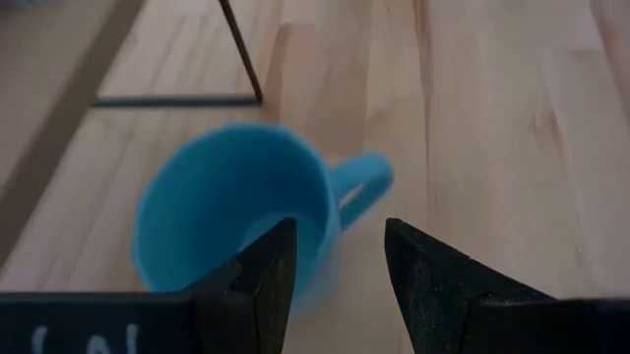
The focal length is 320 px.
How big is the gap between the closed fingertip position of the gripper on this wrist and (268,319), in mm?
48

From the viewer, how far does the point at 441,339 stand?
0.070 metres

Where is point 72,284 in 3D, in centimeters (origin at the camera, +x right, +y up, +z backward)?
(-17.8, -7.6, -22.9)

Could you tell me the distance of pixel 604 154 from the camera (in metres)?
0.214

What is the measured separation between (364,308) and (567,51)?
259mm

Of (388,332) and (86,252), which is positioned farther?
(86,252)

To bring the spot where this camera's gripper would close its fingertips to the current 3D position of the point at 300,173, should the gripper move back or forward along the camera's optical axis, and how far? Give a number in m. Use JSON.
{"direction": "forward", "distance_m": 0.061}

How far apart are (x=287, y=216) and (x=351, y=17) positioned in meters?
0.212

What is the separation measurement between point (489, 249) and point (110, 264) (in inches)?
10.33

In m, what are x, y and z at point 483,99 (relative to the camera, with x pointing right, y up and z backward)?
(0.129, 0.063, -0.246)

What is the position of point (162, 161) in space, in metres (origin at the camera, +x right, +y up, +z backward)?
(-0.130, 0.016, -0.266)

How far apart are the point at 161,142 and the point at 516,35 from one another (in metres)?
0.318

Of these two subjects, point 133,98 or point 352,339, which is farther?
point 133,98

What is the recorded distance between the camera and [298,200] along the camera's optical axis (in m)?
0.205

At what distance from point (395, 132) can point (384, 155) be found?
0.023 meters

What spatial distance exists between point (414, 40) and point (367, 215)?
171 millimetres

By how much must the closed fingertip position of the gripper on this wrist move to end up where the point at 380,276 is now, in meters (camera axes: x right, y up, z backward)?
(0.030, -0.042, -0.091)

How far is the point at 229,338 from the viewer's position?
45mm

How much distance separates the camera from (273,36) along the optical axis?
314 millimetres

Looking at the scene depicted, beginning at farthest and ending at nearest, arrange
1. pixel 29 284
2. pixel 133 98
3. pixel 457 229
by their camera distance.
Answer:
pixel 133 98, pixel 29 284, pixel 457 229

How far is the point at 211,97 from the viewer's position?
0.290 m

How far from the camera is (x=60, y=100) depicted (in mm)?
106

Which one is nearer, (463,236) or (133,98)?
(463,236)

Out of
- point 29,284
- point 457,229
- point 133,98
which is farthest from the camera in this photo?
point 133,98

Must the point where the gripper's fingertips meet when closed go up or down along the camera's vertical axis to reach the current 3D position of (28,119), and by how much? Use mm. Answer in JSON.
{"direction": "up", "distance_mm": 39}

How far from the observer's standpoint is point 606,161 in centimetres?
21.2

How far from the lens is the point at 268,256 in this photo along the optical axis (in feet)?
0.249
